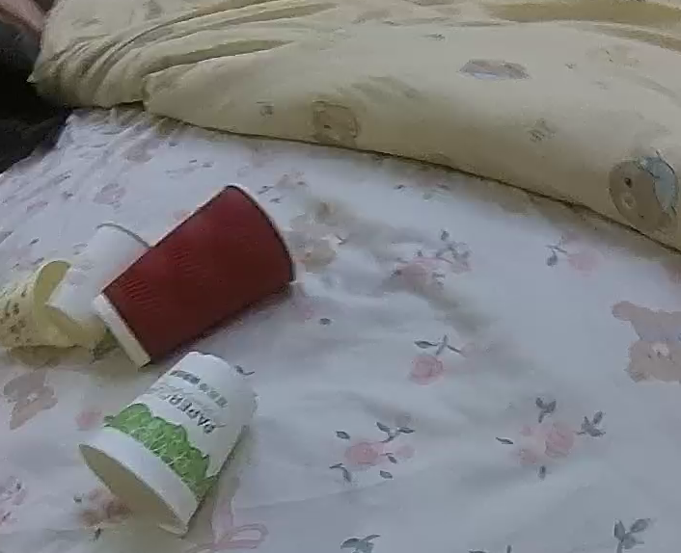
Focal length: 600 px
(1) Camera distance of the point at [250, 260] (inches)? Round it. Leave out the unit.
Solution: 15
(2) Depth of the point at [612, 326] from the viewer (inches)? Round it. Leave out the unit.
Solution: 13
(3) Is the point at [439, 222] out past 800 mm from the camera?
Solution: no
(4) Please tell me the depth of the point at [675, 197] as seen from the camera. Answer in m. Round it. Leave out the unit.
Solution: 0.33
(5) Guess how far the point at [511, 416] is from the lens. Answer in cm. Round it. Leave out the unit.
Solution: 30
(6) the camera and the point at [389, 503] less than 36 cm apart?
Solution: yes
